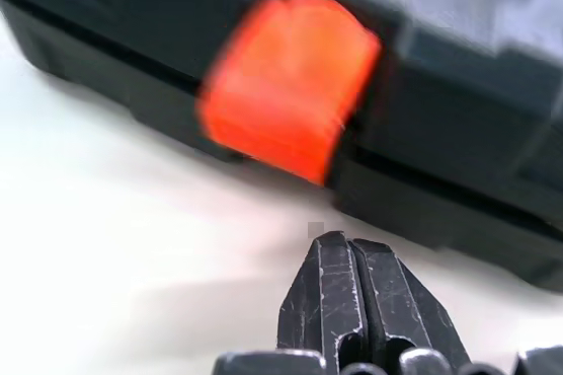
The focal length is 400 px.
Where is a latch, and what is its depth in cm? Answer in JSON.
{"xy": [289, 91], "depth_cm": 8.5}
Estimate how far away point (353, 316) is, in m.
0.064
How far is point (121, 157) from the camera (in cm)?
13.2
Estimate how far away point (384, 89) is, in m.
0.089
